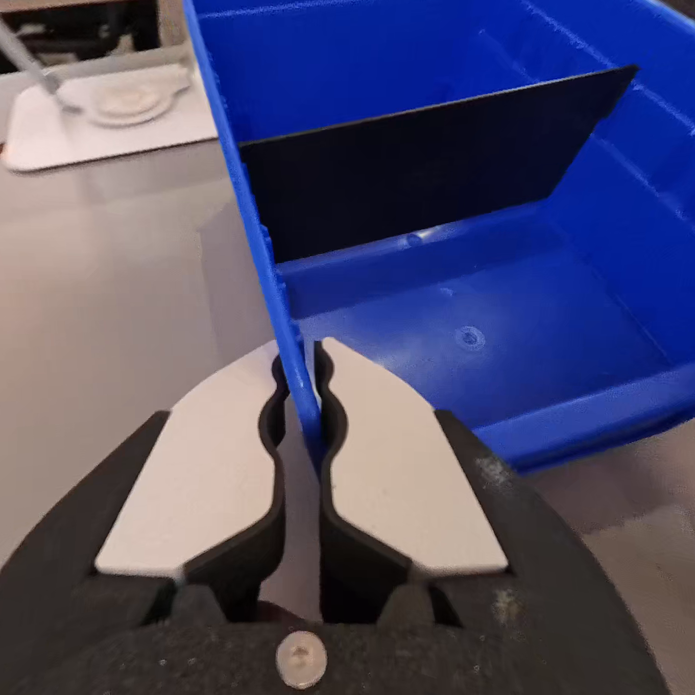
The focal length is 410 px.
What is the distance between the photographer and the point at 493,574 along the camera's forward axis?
6.3 centimetres

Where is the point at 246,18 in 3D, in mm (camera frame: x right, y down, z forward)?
(-61, -192, 250)

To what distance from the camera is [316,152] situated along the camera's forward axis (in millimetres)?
189

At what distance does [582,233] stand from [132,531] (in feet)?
0.923

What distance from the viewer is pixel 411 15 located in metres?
0.284

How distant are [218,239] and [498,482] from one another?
0.276m

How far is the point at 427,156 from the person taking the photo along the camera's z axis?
21.6cm

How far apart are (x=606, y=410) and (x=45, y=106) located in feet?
1.767

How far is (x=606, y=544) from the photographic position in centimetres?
19.1

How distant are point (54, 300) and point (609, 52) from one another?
35.1cm

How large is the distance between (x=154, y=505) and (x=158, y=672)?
0.029 m

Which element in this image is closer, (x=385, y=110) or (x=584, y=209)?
(x=584, y=209)

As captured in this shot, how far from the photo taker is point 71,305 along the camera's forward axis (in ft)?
0.843

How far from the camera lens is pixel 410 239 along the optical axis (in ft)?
0.874

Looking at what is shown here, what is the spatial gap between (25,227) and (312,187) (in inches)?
9.90

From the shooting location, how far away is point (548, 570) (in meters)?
0.064

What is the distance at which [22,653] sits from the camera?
0.152ft

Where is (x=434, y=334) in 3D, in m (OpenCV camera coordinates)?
(0.046, -0.006, 0.231)

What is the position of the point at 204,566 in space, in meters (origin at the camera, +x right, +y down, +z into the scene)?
(-0.022, 0.034, 0.059)
